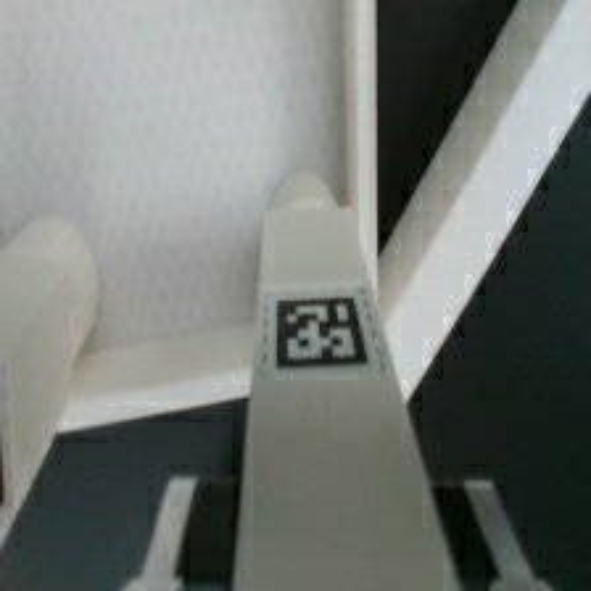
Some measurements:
Input: What's farther from the viewpoint: the spot at (56, 267) or the spot at (191, 302)?
Output: the spot at (191, 302)
Input: How far is the spot at (521, 85) from where the picture was taken?
Output: about 14.6 centimetres
Input: Depth reading at the spot at (544, 130)?
Output: about 14.8 centimetres
Input: How far are the spot at (521, 85) and the spot at (186, 375) from each other?
Output: about 13.9 centimetres
Input: i need the depth for the spot at (391, 288)
Output: about 16.7 centimetres
Input: Camera-to-spot at (186, 375) range?
Output: about 16.9 centimetres
Input: need distance the spot at (544, 130) to the spot at (191, 302)
Output: about 14.2 centimetres
